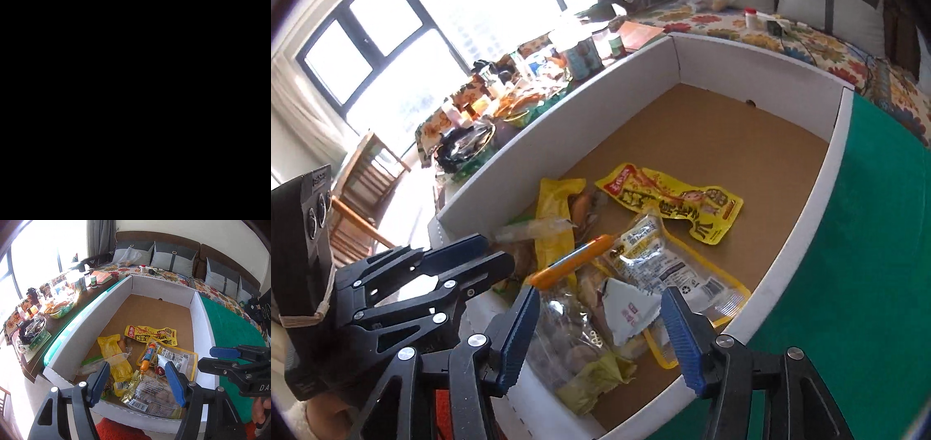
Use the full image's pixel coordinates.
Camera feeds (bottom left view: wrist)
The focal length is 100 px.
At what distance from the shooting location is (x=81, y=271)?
3.520 ft

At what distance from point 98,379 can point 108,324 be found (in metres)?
0.288

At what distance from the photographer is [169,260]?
984 millimetres

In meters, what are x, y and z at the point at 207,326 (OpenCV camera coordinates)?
(0.187, -0.028, 0.232)

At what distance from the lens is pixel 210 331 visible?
218 mm

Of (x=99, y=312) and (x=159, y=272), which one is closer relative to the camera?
(x=99, y=312)

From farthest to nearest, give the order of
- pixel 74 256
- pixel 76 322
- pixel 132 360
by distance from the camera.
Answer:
pixel 74 256 > pixel 76 322 > pixel 132 360

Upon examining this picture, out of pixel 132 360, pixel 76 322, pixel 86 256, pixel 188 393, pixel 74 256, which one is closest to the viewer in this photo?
pixel 188 393

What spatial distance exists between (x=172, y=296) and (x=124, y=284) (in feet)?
0.703

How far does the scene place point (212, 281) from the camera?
0.930 metres

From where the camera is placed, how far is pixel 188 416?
0.139ft

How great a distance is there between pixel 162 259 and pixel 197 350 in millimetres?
1252

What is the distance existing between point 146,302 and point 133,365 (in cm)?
29.5

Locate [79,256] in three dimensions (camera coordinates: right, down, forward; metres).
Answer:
(-0.937, -1.313, 1.133)

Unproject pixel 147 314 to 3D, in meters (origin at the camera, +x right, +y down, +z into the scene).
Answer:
(0.041, -0.083, 0.391)

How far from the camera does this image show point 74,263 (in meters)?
1.001

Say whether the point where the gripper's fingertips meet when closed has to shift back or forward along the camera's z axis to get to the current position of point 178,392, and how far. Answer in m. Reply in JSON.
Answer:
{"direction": "back", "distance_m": 0.060}

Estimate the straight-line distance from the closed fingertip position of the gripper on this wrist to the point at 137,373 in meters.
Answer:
0.091

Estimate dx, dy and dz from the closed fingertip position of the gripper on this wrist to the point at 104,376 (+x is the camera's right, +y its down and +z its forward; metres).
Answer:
(-0.030, 0.003, -0.040)

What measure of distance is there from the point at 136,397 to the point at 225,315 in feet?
2.163

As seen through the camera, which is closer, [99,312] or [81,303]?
[99,312]

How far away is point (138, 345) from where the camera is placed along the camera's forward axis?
300 millimetres

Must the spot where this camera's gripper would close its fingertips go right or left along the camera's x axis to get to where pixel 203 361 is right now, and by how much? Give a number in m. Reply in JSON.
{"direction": "right", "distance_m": 0.085}

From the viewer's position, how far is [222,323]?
40.1 centimetres

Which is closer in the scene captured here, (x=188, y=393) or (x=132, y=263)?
(x=188, y=393)

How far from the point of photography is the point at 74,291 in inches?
20.95

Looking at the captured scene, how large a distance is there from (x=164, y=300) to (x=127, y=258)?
1056 millimetres
